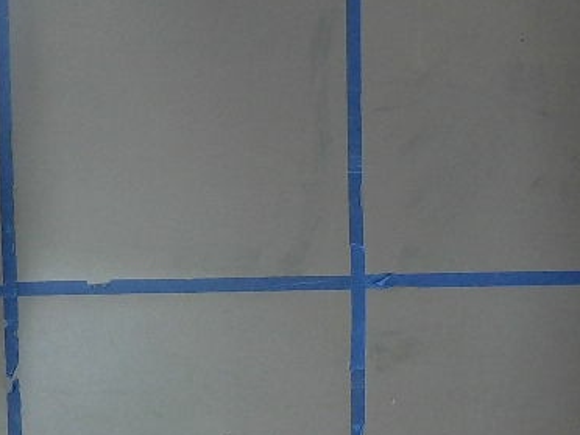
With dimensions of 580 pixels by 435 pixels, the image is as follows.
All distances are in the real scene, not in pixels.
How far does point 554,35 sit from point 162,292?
1.043 ft

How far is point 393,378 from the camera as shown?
50.2cm

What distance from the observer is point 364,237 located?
500mm

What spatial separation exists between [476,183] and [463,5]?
0.119 metres

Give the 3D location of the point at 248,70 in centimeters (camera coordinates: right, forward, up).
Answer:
(-2.8, 49.7, 9.9)

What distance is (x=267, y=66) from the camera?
19.58 inches

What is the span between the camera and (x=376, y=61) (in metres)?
0.498

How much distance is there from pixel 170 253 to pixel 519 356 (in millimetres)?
253

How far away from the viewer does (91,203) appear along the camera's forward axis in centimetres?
49.6

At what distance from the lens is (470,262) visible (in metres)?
0.501

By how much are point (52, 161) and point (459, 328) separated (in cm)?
30.3

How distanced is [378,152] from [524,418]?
212mm

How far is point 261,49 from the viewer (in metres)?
0.497

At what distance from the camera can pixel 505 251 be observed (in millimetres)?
502

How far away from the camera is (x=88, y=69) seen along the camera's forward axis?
1.624 feet

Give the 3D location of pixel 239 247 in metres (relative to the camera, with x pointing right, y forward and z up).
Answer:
(-0.035, 0.499, -0.021)

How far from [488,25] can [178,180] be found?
234 mm

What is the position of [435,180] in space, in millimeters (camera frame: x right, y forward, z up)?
(100, 500, 25)
